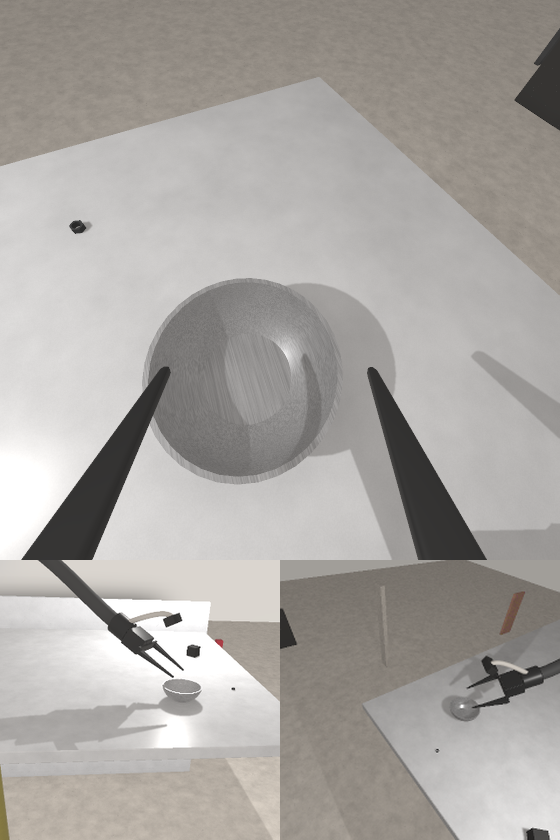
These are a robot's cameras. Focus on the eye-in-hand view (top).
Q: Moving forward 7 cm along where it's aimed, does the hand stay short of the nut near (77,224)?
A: yes
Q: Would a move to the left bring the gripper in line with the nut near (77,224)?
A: yes
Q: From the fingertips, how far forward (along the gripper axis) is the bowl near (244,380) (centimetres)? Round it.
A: About 4 cm along the axis.
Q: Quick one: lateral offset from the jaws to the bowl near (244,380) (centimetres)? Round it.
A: From here, 2 cm left.
